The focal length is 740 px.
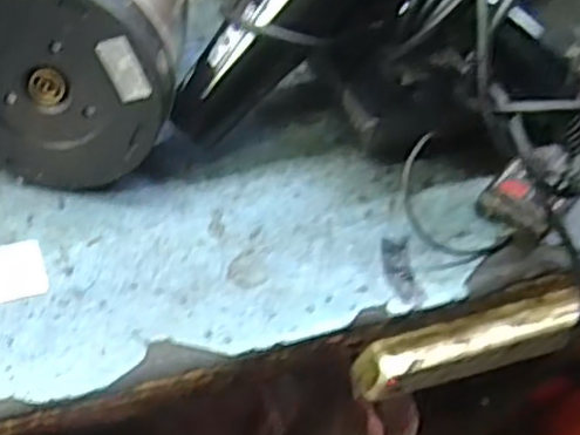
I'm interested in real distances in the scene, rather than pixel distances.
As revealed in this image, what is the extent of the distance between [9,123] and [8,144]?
17 millimetres

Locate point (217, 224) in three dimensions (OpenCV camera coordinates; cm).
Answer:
(-5.1, 0.5, 51.4)

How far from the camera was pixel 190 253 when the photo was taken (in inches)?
19.41

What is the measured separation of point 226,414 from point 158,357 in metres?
0.55

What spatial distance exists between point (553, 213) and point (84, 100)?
30.7 cm

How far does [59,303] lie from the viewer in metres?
0.45

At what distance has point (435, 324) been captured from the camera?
0.52 metres

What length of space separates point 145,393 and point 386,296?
0.16 metres

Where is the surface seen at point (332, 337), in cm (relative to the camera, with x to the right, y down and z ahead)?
(2.3, 7.5, 48.2)

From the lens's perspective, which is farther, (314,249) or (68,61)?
(314,249)

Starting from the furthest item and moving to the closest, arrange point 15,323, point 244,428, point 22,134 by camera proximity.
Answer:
point 244,428 > point 22,134 > point 15,323

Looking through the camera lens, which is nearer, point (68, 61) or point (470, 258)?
point (68, 61)

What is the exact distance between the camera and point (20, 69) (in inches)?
17.78

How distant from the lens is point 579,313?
54.5cm

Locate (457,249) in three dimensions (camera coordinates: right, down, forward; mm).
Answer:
(103, 22, 532)

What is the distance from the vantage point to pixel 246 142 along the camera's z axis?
1.887ft

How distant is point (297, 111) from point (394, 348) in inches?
7.83

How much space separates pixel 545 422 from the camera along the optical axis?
130.6 centimetres

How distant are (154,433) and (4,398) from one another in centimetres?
57.5

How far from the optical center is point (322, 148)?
582 millimetres

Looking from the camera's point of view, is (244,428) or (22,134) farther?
(244,428)

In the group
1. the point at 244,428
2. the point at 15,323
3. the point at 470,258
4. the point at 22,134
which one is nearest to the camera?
the point at 15,323

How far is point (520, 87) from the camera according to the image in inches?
19.90
